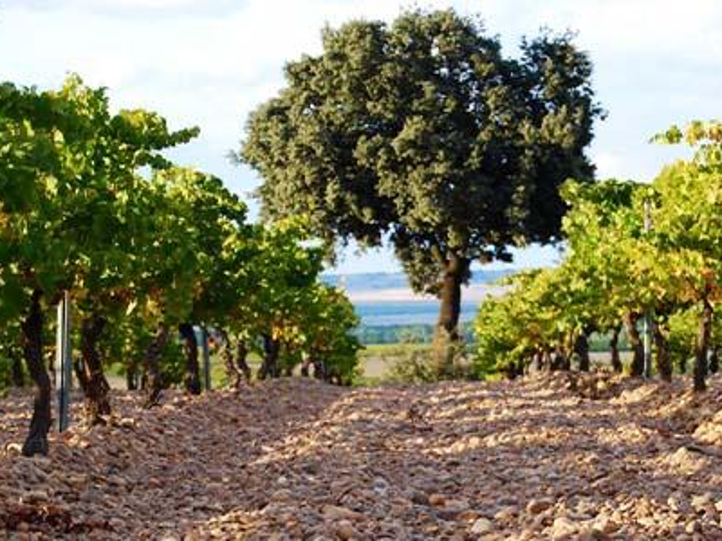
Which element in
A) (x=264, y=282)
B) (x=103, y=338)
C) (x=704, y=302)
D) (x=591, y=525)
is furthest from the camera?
(x=103, y=338)

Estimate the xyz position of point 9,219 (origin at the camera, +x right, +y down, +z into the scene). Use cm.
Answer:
(-376, -55, 1481)

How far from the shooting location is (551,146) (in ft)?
157

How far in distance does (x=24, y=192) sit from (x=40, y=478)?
7.17 meters

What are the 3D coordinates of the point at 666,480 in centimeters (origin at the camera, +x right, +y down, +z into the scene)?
(317, 218, 1388)

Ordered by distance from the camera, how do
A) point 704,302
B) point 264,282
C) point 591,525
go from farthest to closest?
point 264,282 → point 704,302 → point 591,525

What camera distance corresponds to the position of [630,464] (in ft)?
50.6

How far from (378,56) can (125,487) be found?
36.9m

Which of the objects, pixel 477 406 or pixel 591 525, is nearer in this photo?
pixel 591 525

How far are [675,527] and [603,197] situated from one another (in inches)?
986

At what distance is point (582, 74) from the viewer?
5058cm

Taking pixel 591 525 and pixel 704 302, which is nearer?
pixel 591 525

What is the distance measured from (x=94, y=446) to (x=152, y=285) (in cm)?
369

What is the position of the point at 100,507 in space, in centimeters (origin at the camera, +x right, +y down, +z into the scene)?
(-262, 239, 1381)

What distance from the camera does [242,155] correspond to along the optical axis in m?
55.0

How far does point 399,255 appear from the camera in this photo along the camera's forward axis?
170 ft

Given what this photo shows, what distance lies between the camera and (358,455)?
57.6 feet

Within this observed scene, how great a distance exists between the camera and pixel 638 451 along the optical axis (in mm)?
16831

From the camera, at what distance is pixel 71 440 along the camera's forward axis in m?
18.0

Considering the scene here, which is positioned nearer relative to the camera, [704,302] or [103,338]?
[704,302]

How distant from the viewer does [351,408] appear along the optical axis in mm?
28569

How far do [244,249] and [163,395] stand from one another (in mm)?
6377

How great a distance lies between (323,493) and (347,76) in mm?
37527
